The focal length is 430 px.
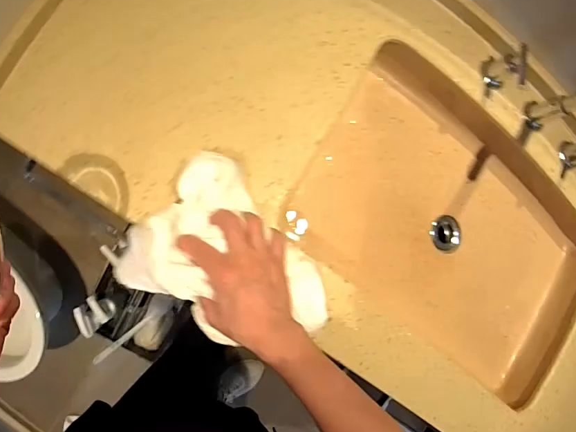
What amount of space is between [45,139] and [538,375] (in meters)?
0.926

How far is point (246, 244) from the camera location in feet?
1.490

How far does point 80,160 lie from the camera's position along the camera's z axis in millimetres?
517

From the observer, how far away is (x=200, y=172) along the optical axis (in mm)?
493

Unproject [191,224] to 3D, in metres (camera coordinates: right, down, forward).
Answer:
(-0.113, 0.010, 0.488)

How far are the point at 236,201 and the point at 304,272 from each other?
122mm

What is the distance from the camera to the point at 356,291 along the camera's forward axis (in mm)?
572

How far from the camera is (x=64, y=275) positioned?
47.83 inches

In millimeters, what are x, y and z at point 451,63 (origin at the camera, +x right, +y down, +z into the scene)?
(276, -244, 621)

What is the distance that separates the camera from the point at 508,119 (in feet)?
2.080

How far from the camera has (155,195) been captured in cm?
52.7

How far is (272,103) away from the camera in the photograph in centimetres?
56.0

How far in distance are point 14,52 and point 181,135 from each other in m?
0.276

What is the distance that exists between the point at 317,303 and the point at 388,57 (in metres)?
0.437

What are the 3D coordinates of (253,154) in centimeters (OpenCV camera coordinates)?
(-4.4, -8.0, 55.1)

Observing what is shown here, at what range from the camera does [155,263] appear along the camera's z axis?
0.452m
